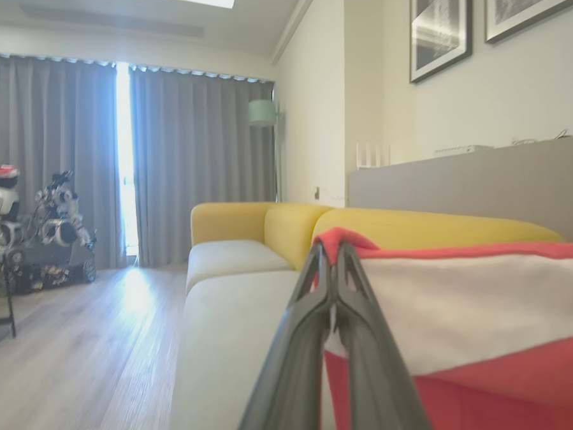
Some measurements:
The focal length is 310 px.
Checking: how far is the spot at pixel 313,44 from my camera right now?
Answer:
2.46 metres.
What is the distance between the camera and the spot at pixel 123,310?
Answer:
2.18 metres.
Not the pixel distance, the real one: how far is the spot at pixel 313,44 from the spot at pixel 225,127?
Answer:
1.58 metres.
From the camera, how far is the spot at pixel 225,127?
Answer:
3.72 metres.
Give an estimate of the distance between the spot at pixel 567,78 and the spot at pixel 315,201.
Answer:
1.77 metres.
